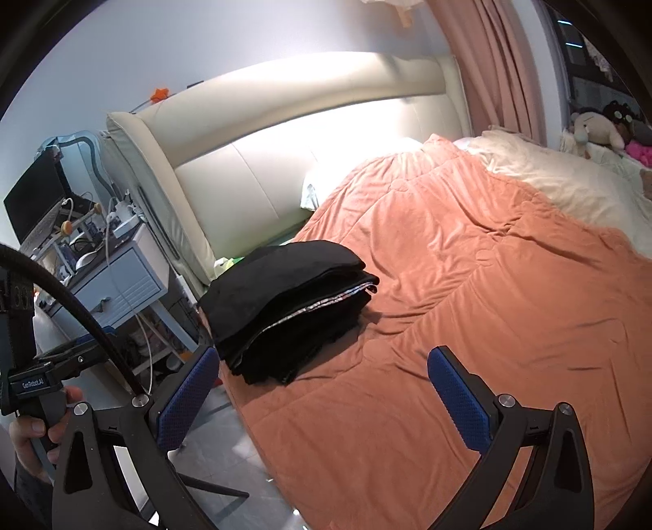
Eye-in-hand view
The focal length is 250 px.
Which object, the spot located at (285, 302) or the pale blue nightstand located at (118, 281), has more distance to the camera? Answer: The pale blue nightstand
At what distance from the camera does the point at (357, 406) appear? (Unit: cm) Answer: Roughly 37.5 centimetres
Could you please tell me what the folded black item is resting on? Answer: The folded black item is resting on the orange bedding.
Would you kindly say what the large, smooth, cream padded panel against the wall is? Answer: A bed headboard.
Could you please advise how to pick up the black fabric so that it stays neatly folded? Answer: Please grip all the folded layers together and lift slowly, keeping the stack level so it doesn't unfold.
